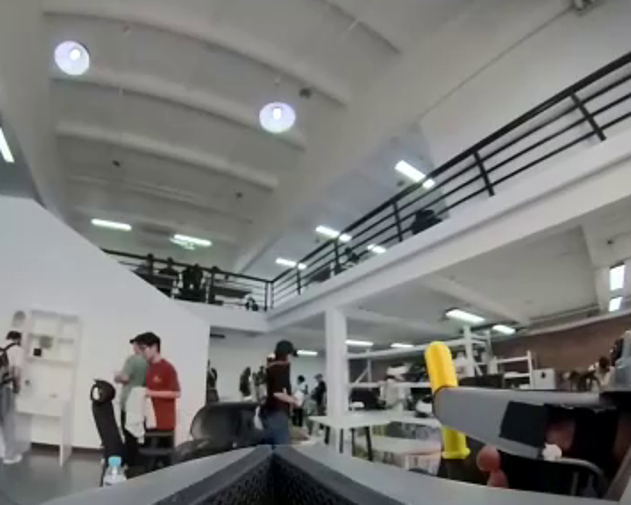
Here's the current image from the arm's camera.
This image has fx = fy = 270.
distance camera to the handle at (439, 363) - 0.6 ft
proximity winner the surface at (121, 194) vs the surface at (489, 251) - the surface at (489, 251)
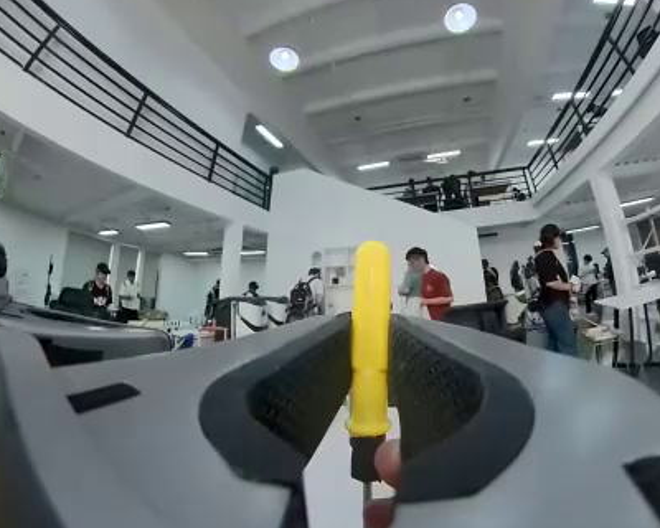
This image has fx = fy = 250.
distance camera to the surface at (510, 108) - 13.5 ft
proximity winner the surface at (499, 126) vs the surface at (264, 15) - the surface at (264, 15)
